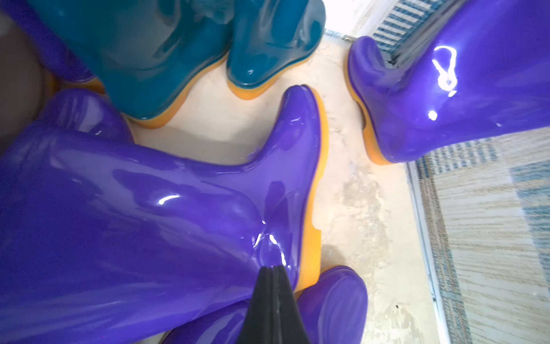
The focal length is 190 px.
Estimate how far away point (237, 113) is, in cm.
26.5
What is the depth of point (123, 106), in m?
0.192
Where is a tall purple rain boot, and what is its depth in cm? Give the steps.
Position in the image: (472, 91)
Opposite edges: (444, 26), (473, 139)
Size in pixels = √((473 - 444)² + (139 - 26)²) = 117 px
Real size ≈ 13.0 cm
Depth = focal length × real size / size in pixels = 190 × 13.0 / 117 = 21.1 cm
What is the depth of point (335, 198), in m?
0.292
